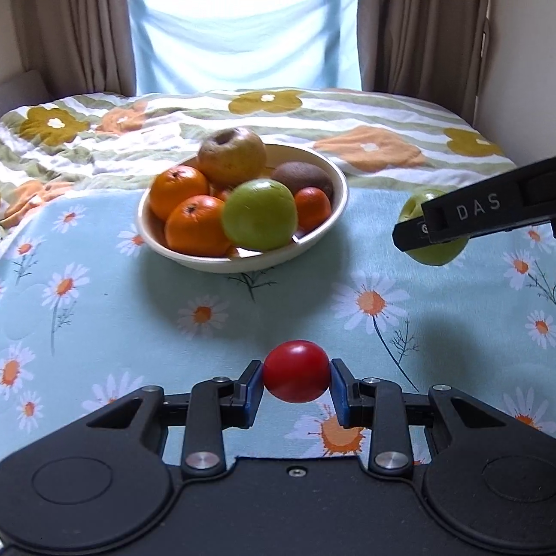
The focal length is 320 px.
**Question:** Does the green apple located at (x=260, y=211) measure over 10 centimetres across?
**Answer:** No.

**Question:** To get the brown kiwi onto the cream bowl located at (x=248, y=260), is the required image direction down or up?
**Answer:** Down.

